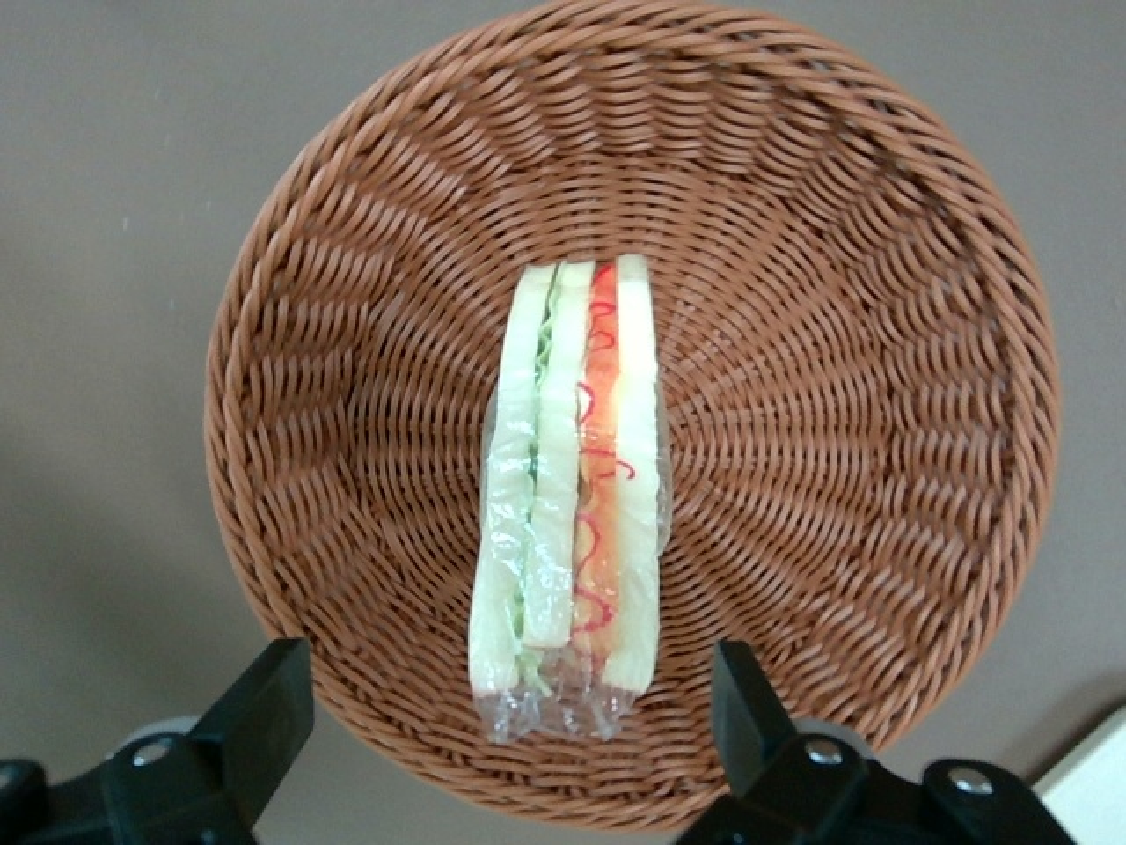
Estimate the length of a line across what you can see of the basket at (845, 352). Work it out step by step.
Real size ≈ 28.8 cm
Edge pixels: (234, 565), (1025, 249)
Size in the image = √((1025 - 234)² + (565 - 249)²) = 852 px
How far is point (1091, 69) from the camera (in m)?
0.256
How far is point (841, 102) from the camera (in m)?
0.207
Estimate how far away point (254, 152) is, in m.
0.272
